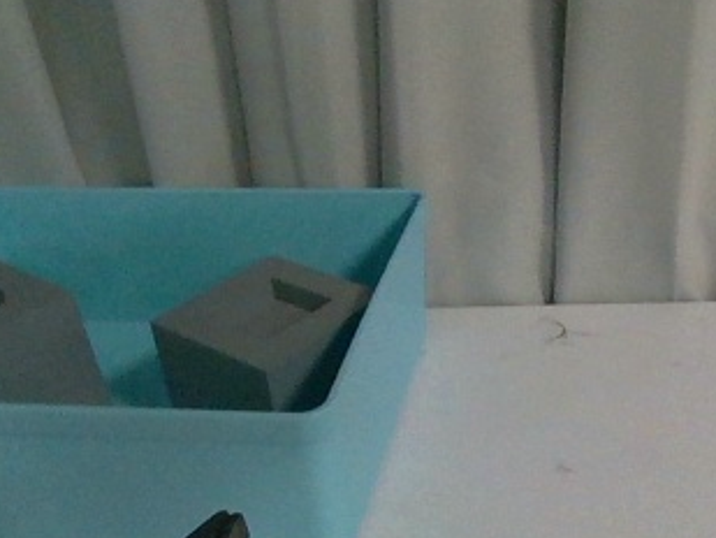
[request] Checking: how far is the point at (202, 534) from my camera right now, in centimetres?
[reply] The z-distance from the camera to the point at (202, 534) is 9.5 cm.
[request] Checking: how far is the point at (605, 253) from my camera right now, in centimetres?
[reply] The z-distance from the camera to the point at (605, 253) is 61.4 cm.
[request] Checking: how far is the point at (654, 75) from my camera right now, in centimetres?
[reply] The z-distance from the camera to the point at (654, 75) is 53.1 cm.
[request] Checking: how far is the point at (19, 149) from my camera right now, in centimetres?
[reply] The z-distance from the camera to the point at (19, 149) is 65.0 cm.
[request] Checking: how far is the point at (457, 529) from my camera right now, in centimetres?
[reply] The z-distance from the camera to the point at (457, 529) is 45.9 cm.
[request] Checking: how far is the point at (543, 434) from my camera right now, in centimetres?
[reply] The z-distance from the camera to the point at (543, 434) is 51.6 cm.
